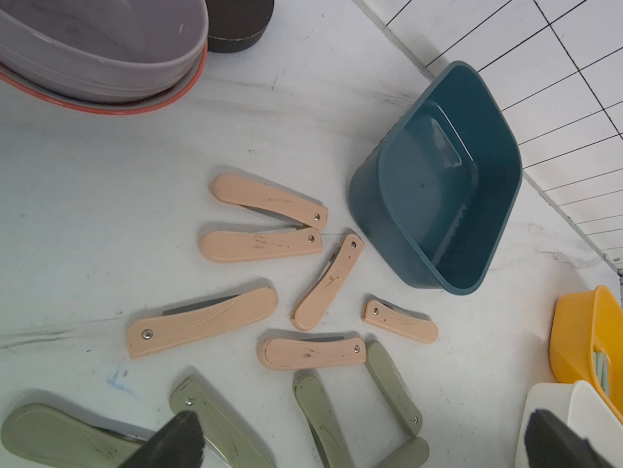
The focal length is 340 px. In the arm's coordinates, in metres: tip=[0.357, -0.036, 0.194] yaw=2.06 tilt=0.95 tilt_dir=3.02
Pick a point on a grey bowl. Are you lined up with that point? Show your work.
Grey bowl: pixel (84, 7)
Going straight down, the gripper lands at: (192, 370)
Error right in the image ~ -0.091 m
Error up in the image ~ 0.198 m
Image right, in the arm's axes = (cos(yaw), sin(yaw)) = (cos(2.06), sin(2.06)) = (-0.470, 0.883)
Image up, in the arm's axes = (-sin(yaw), cos(yaw)) = (-0.883, -0.470)
Move = error right * image right + error up * image up = -0.091 * (-0.470, 0.883) + 0.198 * (-0.883, -0.470) = (-0.132, -0.173) m
Goal = tip + move = (0.357, -0.036) + (-0.132, -0.173) = (0.225, -0.209) m
Distance to move = sqrt((-0.132)**2 + (-0.173)**2) = 0.218 m
Lined up (within 0.02 m)? 0.218 >= 0.02, so no
